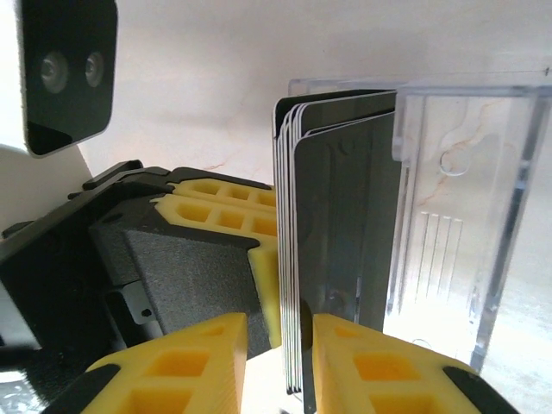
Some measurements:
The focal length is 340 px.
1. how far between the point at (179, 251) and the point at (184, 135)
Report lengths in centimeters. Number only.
19.2
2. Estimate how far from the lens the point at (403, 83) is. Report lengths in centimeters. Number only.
15.0
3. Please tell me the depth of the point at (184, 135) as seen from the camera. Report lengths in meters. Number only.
0.262
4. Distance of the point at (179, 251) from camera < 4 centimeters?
no
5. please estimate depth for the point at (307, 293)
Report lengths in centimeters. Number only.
9.0
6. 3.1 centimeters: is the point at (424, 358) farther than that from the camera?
yes
